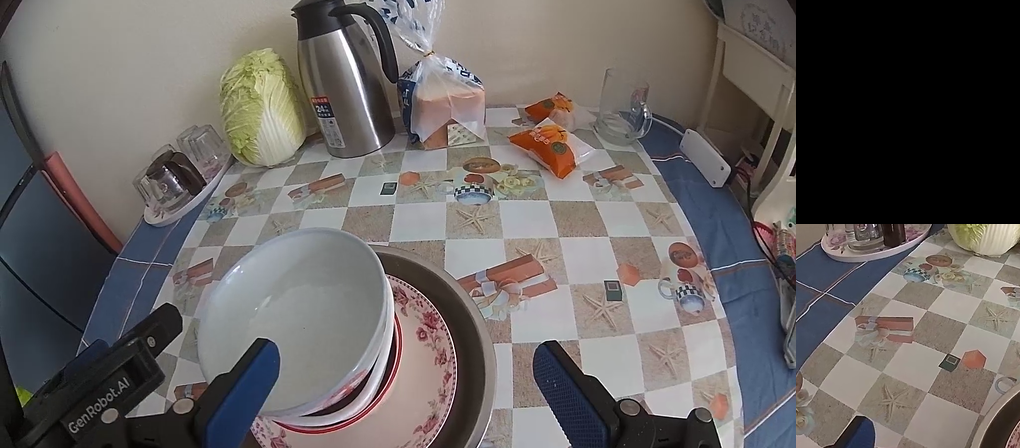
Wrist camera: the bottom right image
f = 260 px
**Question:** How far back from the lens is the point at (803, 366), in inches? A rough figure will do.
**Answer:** 14 in.

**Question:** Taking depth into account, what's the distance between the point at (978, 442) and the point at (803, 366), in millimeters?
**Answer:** 272 mm.

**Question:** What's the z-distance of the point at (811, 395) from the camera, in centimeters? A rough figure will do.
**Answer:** 32 cm.

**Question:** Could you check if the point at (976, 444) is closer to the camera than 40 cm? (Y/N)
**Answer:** Y.

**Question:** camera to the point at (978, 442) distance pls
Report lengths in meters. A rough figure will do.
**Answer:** 0.20 m.

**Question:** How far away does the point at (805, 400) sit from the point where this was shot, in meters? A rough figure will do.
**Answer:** 0.32 m.

